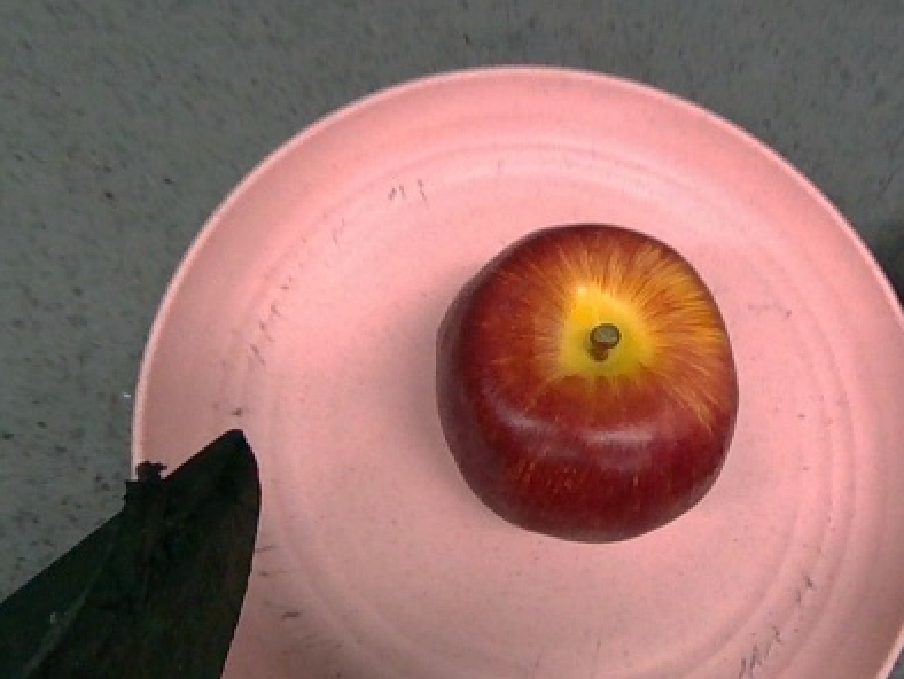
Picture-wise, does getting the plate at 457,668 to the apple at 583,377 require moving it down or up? Up
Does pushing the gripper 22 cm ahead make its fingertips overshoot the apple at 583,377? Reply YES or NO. YES
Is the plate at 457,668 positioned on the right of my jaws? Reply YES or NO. NO
